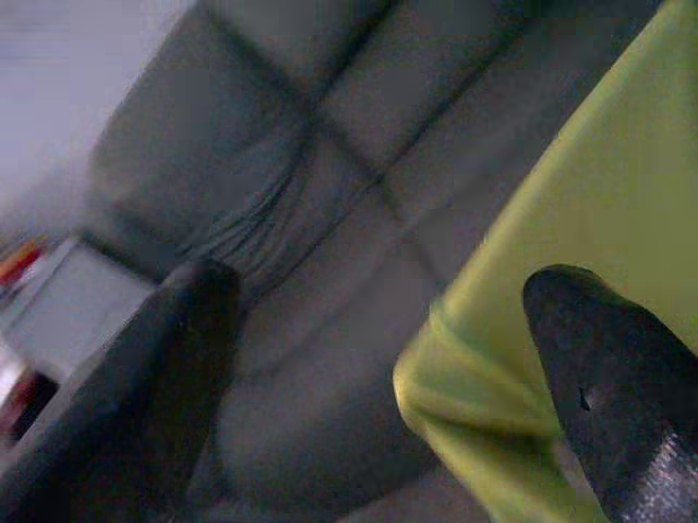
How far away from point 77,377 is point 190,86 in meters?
1.012

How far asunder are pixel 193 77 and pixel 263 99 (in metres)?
0.151

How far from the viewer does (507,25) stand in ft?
2.953

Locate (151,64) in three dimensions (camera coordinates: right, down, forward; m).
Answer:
(-0.432, -0.417, 0.929)

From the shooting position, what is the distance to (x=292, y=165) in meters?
1.012

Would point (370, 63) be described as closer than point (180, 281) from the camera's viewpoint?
No

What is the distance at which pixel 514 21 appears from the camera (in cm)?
89.9

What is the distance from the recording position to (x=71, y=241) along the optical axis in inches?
39.99

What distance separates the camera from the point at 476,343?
0.498ft

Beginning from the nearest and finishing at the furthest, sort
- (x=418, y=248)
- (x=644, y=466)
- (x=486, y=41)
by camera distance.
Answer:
(x=644, y=466)
(x=418, y=248)
(x=486, y=41)

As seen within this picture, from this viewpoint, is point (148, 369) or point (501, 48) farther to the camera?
point (501, 48)

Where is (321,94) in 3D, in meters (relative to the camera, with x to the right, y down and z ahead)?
(-0.076, -0.386, 1.021)

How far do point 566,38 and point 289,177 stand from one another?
0.623m

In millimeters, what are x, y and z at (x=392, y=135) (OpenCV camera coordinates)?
(85, -277, 977)

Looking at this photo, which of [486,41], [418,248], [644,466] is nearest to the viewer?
[644,466]

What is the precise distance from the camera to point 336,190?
1.011 meters

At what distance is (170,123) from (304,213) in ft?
1.157

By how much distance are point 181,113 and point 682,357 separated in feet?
3.430

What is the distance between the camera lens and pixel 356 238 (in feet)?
2.981

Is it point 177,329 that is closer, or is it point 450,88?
point 177,329

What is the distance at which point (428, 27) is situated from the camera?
92.2 cm

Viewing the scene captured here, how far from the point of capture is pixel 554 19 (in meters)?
0.866
